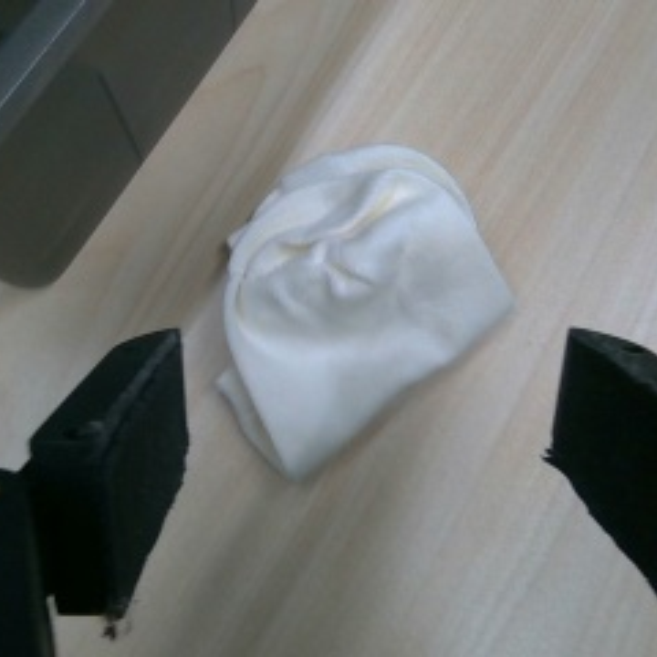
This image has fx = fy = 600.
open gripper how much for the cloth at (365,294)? 0.091 metres
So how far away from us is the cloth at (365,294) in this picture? 0.171 metres
